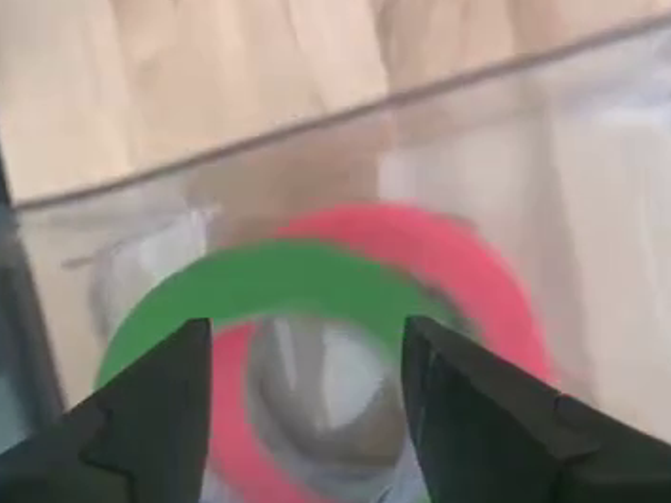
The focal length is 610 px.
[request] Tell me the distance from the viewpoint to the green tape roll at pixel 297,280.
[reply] 16.7cm, roughly.
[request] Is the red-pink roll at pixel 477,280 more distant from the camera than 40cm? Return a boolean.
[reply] false
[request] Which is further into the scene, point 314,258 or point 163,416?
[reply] Point 314,258 is farther.
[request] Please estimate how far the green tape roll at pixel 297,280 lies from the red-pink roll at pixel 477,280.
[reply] ~7.2cm
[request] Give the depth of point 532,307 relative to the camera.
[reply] 23.1cm.
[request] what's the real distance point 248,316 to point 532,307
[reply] I'd say 11.4cm.
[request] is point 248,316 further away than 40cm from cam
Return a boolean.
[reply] false
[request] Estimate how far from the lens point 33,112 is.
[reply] 22.2cm.
